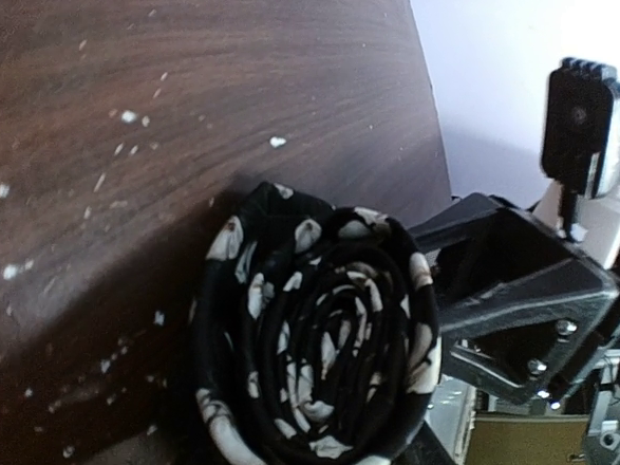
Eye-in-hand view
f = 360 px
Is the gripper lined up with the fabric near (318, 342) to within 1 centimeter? No
